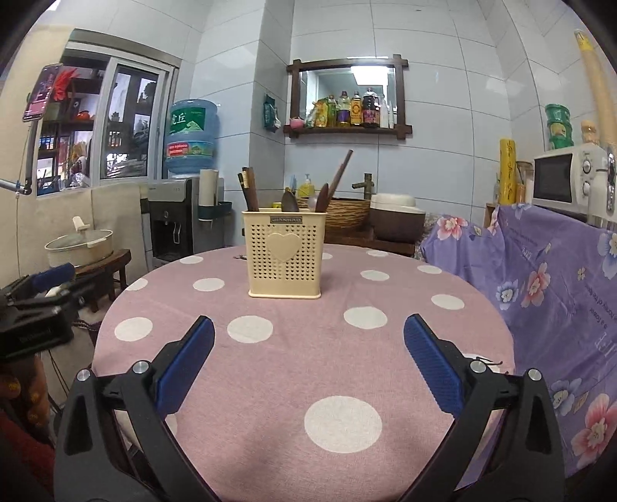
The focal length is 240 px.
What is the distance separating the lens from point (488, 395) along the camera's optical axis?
0.153 ft

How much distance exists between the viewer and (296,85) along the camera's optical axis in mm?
1280

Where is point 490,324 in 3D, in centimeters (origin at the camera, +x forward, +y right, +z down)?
(30.5, 31.2, 12.8)

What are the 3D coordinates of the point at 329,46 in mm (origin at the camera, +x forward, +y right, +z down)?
(1155, 139, -1358)

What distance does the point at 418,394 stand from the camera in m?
0.196

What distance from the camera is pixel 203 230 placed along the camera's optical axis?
3.533ft

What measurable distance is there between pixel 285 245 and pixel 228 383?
24.1cm

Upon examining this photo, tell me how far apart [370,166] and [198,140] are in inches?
37.32

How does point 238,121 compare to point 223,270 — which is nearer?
point 223,270

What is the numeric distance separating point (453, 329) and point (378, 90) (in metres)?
1.401

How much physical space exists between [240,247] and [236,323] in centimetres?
46.2

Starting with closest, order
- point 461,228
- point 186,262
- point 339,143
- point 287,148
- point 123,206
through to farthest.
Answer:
point 186,262, point 461,228, point 123,206, point 339,143, point 287,148

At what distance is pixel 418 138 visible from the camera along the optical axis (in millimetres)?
1160

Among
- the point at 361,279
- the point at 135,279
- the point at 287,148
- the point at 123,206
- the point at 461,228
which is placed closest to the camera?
the point at 361,279

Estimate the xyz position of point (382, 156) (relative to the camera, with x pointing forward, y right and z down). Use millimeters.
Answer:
(1257, 427, -540)

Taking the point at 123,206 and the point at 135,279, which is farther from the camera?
the point at 135,279

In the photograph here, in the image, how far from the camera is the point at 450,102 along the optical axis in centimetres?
102.4

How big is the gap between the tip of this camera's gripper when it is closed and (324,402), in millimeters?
132

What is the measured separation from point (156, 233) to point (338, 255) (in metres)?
0.962

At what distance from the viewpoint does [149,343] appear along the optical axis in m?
0.251

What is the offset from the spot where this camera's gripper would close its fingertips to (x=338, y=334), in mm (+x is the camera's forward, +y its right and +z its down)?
(186, 39, 82)

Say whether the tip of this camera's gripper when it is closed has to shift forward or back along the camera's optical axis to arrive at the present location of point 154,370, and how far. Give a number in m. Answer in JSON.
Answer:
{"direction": "back", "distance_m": 0.068}

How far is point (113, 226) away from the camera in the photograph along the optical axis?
0.854 metres

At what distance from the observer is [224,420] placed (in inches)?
6.45

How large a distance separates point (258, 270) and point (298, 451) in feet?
1.017

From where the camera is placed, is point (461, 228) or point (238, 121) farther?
point (238, 121)

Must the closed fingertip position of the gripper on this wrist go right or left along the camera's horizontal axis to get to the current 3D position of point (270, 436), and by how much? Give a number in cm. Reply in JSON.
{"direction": "left", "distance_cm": 3.4}
